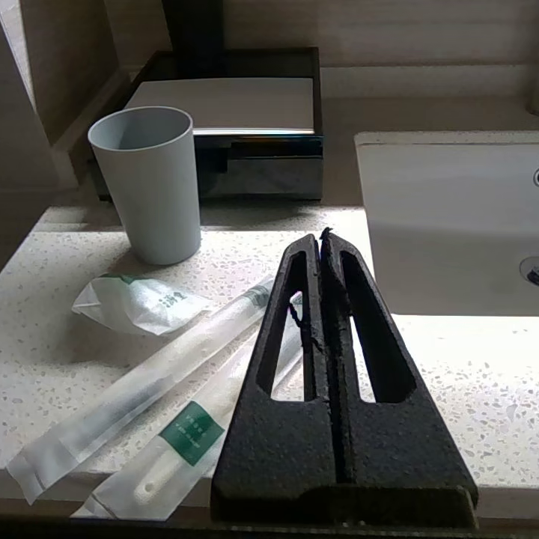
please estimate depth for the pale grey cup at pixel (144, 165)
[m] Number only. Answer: 0.339
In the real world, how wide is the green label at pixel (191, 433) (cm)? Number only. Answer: 2.7
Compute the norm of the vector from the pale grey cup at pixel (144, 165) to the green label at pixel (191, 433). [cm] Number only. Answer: 18.2
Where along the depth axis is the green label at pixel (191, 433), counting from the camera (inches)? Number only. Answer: 11.3
